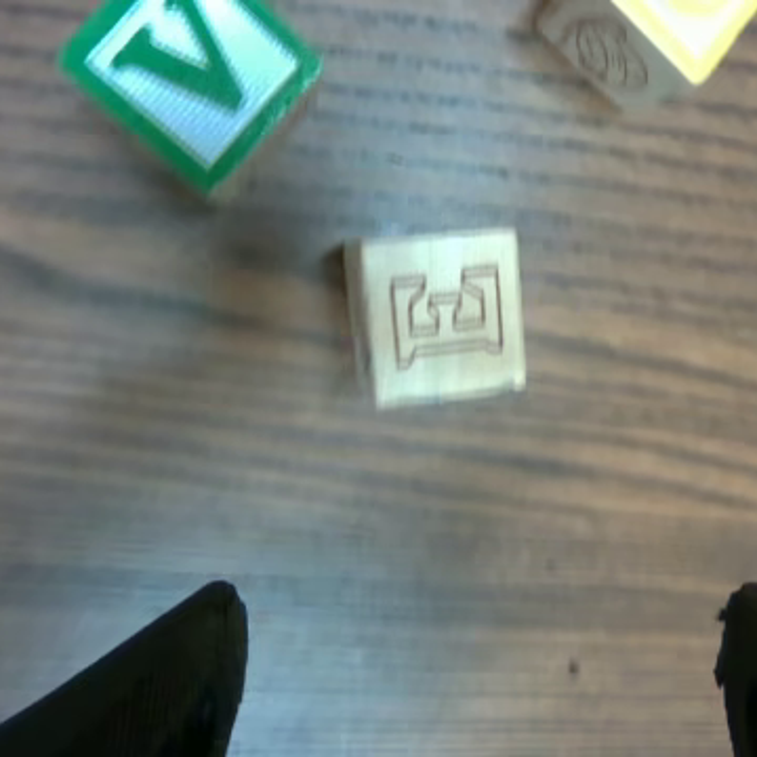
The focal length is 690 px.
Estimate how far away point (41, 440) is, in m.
0.14
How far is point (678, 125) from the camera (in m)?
0.16
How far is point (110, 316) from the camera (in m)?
0.14
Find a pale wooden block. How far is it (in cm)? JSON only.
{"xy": [436, 284], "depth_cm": 12.5}
